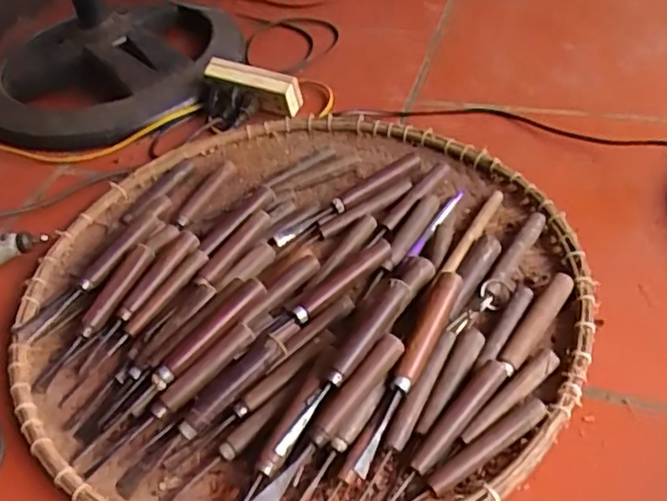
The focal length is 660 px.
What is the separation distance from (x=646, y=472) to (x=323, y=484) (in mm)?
241

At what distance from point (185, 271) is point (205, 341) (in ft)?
0.333

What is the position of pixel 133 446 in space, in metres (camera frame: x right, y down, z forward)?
(-0.164, 0.161, 0.543)

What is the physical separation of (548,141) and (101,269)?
532mm

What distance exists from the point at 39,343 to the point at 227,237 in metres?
0.208

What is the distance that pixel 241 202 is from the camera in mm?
767

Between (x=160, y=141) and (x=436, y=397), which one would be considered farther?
(x=160, y=141)

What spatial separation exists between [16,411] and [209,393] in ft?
0.545

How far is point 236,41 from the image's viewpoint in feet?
3.376

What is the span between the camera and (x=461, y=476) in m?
0.486

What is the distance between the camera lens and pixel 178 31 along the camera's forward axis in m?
1.067

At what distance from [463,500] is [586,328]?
18.3 centimetres

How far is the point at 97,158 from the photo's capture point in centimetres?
86.6

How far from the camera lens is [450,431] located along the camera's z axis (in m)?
0.509

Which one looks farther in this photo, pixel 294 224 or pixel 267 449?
pixel 294 224

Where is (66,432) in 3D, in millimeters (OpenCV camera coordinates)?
(-224, 153, 555)

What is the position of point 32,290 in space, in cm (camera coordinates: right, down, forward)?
(-30.0, 4.0, 65.9)

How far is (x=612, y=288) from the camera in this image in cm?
60.1

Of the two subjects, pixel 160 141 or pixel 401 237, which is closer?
pixel 401 237

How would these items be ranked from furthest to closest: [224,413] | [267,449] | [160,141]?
[160,141] → [224,413] → [267,449]

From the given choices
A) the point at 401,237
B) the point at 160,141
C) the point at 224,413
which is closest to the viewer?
the point at 224,413

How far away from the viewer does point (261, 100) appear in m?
0.867

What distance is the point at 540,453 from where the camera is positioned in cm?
48.5
